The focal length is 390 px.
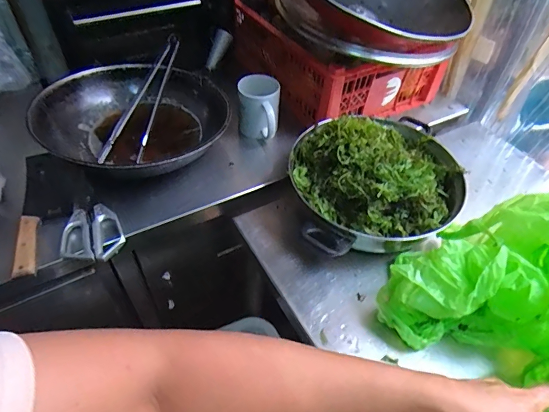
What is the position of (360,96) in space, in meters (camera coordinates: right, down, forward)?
(0.164, -0.209, 0.747)

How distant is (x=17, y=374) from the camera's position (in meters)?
0.185

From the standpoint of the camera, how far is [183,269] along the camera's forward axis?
2.701 feet

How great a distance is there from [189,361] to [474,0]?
0.815 m

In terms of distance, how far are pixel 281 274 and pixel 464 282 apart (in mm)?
242

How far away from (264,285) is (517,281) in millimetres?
427

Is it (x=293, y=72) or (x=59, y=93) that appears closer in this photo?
(x=59, y=93)

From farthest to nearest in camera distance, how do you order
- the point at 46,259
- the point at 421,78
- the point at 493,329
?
the point at 421,78 → the point at 46,259 → the point at 493,329

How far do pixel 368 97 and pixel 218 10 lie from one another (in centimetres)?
38.7

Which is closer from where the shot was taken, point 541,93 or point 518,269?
point 518,269

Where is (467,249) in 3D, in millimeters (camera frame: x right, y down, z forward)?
(238, 53, 484)

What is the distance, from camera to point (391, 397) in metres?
0.280

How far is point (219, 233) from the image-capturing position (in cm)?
78.8

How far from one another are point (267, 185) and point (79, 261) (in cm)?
32.2

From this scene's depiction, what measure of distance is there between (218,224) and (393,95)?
445mm

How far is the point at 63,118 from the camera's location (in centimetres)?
67.0

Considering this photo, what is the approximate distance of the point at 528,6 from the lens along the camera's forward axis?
2.241 feet

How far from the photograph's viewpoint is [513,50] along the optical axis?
740 millimetres

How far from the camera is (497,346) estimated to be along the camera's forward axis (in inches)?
20.22

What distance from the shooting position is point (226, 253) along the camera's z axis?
0.809 metres

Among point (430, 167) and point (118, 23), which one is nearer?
point (430, 167)

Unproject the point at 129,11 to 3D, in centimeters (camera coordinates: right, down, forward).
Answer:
(-26.1, -35.1, 68.9)

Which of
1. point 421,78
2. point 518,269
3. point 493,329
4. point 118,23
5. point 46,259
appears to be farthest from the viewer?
point 421,78
